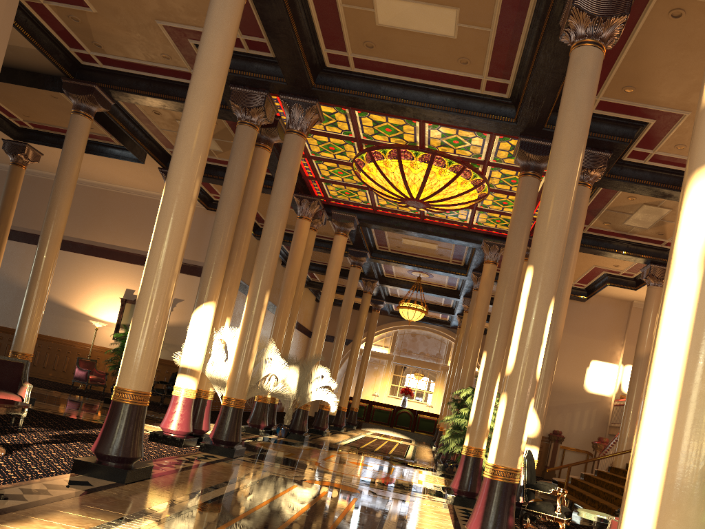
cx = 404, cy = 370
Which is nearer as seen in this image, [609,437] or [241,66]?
[241,66]

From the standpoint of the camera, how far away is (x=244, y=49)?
9209 mm

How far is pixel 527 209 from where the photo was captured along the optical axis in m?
9.57

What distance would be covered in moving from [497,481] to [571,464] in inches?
268

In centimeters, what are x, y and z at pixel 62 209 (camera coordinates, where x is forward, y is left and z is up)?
(1083, 613, 292)

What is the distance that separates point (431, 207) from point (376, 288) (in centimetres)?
1175

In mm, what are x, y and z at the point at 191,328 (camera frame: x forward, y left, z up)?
(9669, 3379, 694)

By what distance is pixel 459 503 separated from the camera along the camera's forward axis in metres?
9.18

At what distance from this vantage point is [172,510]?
209 inches

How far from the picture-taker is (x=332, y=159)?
12769 mm

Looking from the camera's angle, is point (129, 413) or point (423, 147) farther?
point (423, 147)

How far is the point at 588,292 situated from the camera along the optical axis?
19.1 metres

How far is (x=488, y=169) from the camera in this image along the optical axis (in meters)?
11.7

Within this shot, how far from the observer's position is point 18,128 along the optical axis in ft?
48.3

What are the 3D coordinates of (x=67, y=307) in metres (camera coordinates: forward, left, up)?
(18.43, 10.27, 1.96)

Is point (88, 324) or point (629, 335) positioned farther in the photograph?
point (629, 335)

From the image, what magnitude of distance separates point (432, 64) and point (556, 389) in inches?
526

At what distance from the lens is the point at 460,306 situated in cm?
2467

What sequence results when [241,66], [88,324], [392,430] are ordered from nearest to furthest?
[241,66] < [88,324] < [392,430]

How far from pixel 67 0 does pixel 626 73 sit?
8137 millimetres

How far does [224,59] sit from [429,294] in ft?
57.0

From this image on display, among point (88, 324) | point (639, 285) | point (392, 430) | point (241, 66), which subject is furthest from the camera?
point (392, 430)

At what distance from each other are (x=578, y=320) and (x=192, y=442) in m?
14.3
